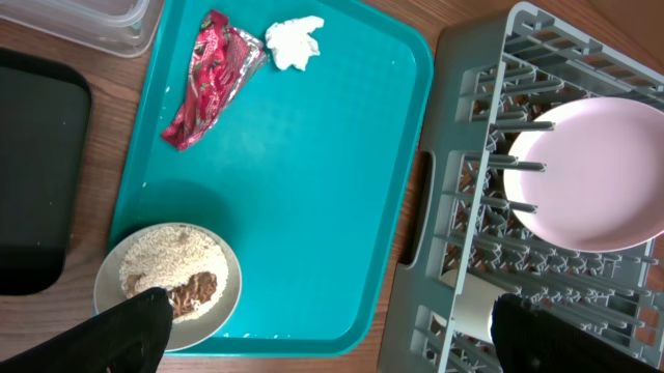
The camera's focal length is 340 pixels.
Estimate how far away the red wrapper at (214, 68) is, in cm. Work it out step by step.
Actual size ≈ 12.7 cm
Edges: (163, 138), (242, 30)
Apparent size = √((242 − 163)² + (138 − 30)²) = 134 px
Depth = focal length × actual size ÷ apparent size = 340 × 12.7 ÷ 134 = 32.2 cm
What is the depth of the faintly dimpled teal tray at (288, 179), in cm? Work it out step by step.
Actual size ≈ 30.1 cm
Edges: (131, 146), (398, 208)
Apparent size = √((398 − 131)² + (208 − 146)²) = 274 px
Depth = focal length × actual size ÷ apparent size = 340 × 30.1 ÷ 274 = 37.4 cm
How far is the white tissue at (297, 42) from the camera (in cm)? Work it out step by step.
Actual size ≈ 4.9 cm
Edges: (267, 42), (316, 42)
Apparent size = 316 − 267 = 49 px
Depth = focal length × actual size ÷ apparent size = 340 × 4.9 ÷ 49 = 34.0 cm
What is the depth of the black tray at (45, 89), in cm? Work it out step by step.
Actual size ≈ 19.5 cm
Edges: (46, 60), (46, 287)
Apparent size = 287 − 60 = 227 px
Depth = focal length × actual size ÷ apparent size = 340 × 19.5 ÷ 227 = 29.2 cm
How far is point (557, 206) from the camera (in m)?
0.433
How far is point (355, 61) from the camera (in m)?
0.396
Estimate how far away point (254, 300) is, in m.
0.379
